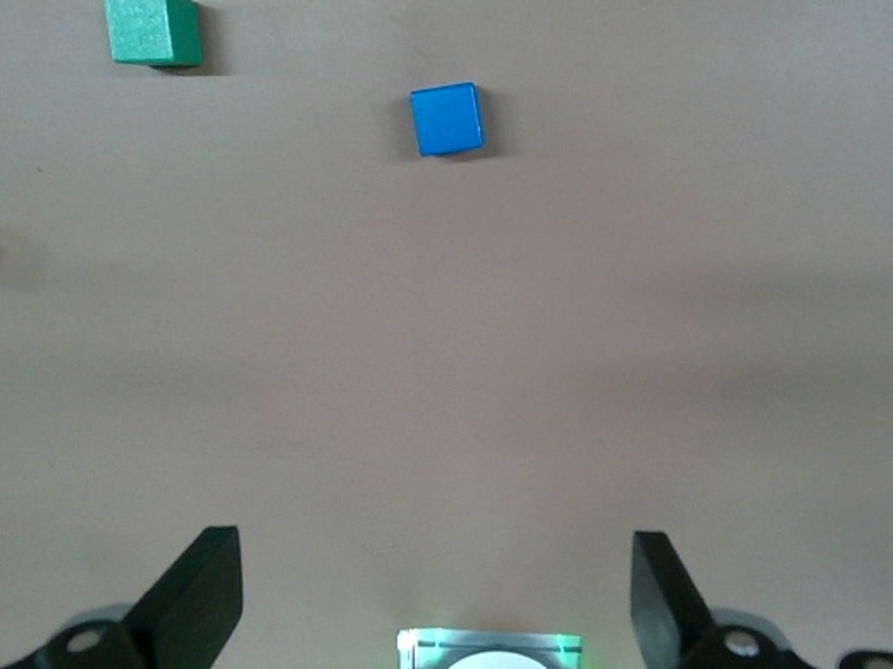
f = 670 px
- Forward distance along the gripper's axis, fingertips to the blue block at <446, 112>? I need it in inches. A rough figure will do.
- 14 inches
